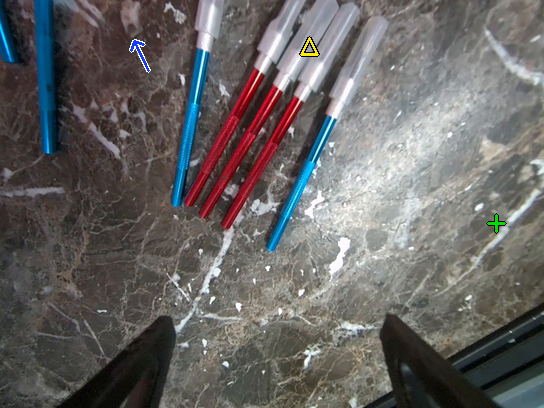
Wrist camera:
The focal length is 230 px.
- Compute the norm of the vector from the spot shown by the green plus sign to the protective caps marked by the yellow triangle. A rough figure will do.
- ~16 centimetres
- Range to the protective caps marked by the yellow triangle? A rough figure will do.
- About 12 centimetres from the camera.
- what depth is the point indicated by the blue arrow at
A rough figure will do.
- Approximately 13 centimetres.
